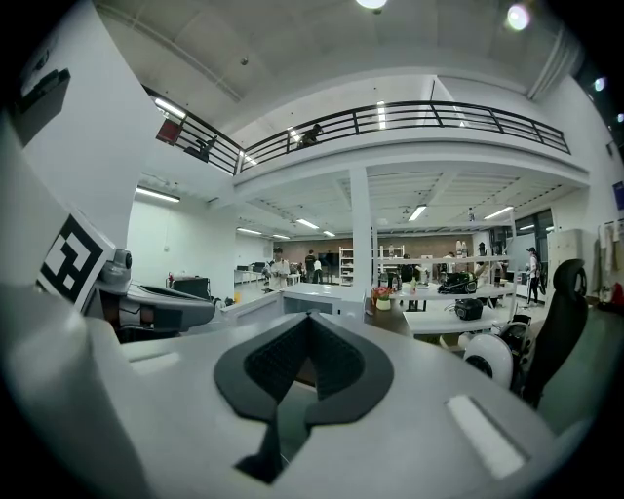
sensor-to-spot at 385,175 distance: 7.0 feet
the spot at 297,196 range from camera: 10.3 feet
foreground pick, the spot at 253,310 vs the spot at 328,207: the spot at 253,310
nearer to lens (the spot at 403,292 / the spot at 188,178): the spot at 403,292
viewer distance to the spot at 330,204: 11.7 feet
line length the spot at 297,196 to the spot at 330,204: 2.9 feet
